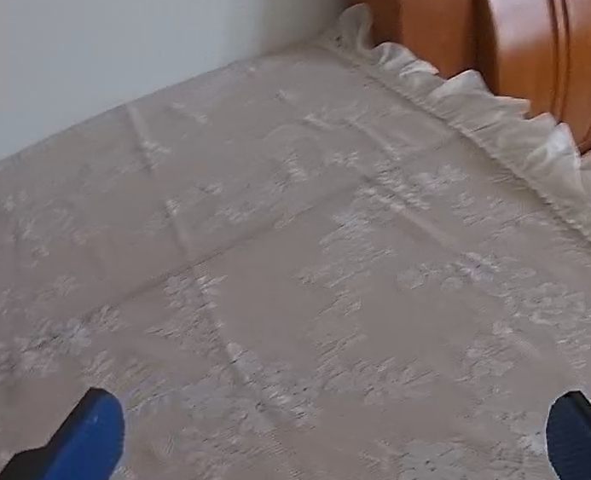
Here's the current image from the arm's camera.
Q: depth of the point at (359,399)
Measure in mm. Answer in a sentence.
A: From where the picture was taken, the point at (359,399) is about 320 millimetres away.
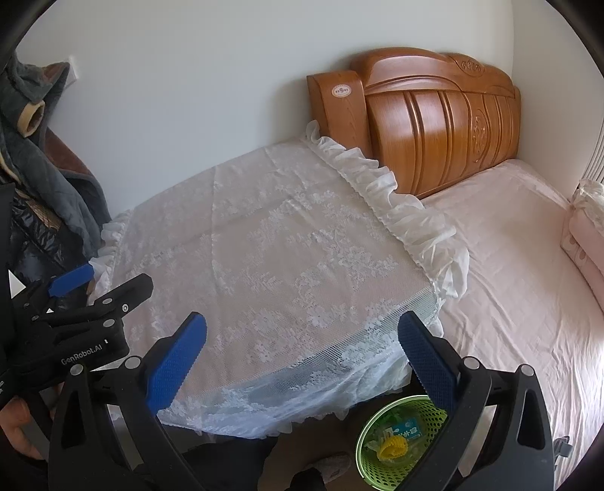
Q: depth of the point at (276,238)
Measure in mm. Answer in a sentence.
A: From where the picture was taken, the point at (276,238) is about 399 millimetres away.
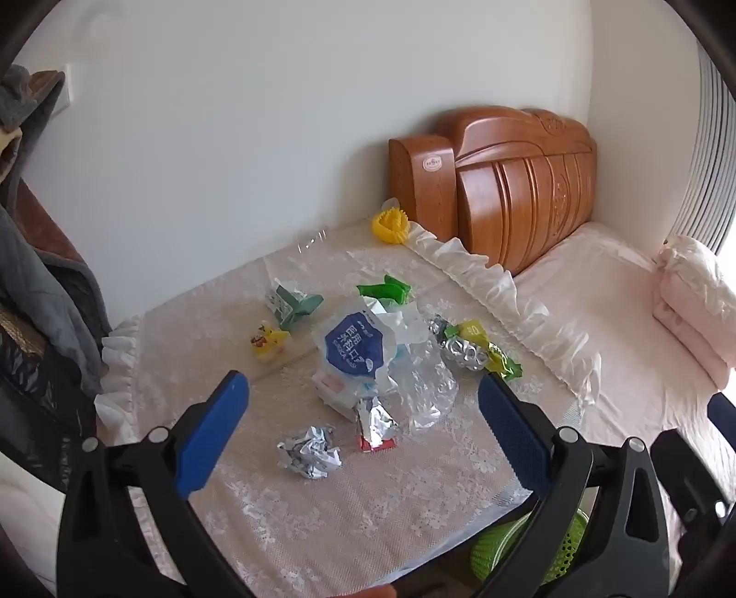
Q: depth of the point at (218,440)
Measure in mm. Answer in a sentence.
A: From where the picture was taken, the point at (218,440) is about 80 millimetres away.
